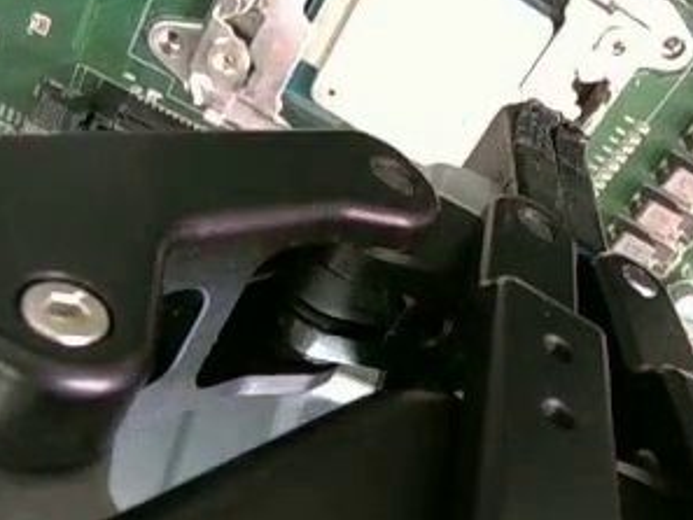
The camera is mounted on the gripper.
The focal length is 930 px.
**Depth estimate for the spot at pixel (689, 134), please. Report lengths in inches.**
8.4 inches.

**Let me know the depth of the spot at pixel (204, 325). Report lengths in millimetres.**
About 105 millimetres from the camera.

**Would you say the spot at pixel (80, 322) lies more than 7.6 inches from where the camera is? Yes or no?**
No

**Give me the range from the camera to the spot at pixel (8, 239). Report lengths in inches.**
3.3 inches from the camera.

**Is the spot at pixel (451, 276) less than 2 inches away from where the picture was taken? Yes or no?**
No

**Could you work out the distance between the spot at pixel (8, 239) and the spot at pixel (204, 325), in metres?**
Roughly 0.027 metres in a straight line.

